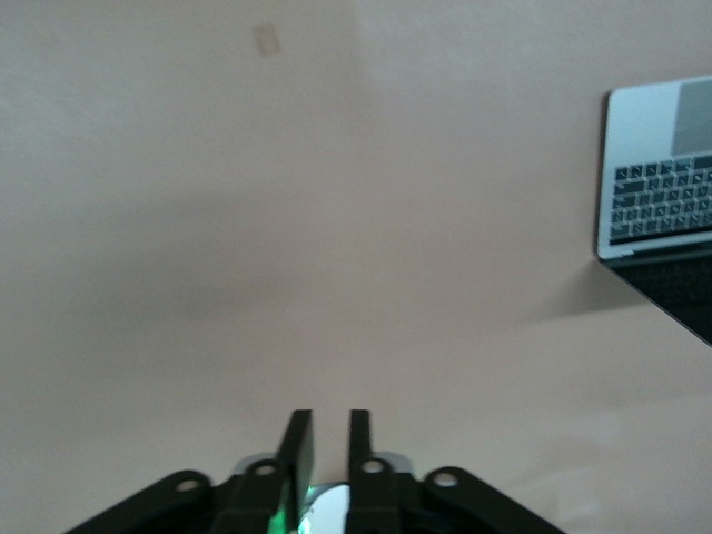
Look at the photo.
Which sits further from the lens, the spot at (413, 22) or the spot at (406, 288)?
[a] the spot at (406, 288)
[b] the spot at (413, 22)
a
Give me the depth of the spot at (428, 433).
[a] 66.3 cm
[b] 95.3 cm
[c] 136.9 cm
a
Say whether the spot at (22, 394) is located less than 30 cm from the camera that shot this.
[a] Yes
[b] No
b
